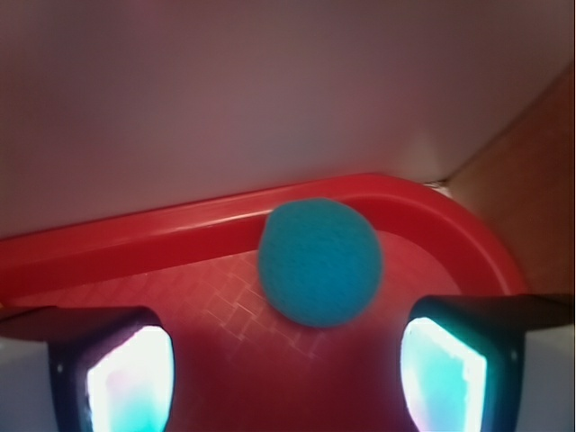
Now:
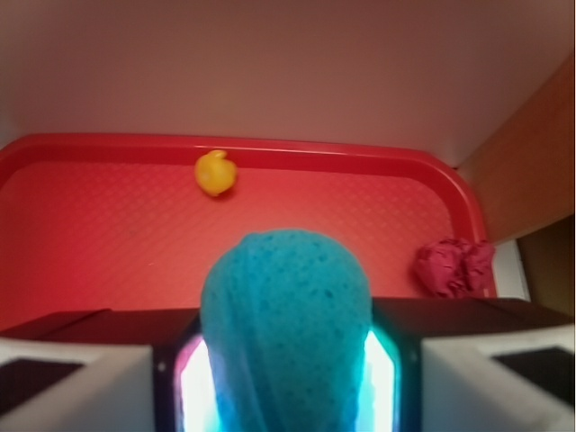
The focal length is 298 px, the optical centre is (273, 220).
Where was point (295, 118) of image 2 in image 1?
[61, 187]
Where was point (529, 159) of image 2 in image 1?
out of view
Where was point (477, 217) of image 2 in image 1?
[513, 289]
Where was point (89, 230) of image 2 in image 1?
out of view
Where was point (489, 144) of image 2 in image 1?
[512, 134]
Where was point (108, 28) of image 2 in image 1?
out of view
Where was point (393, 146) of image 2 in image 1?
[315, 177]
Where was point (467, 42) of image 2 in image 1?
out of view
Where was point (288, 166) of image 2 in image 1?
[111, 276]
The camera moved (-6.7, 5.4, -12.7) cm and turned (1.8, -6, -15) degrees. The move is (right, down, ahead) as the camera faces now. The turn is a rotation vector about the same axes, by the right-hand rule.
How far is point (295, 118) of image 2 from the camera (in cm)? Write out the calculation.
In image 1: (61, 187)
Lens distortion: too large to triangulate
Depth ≈ 22.1 cm
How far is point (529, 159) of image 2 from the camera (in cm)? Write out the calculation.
In image 1: out of view, so can't triangulate
Depth ≈ 17.8 cm
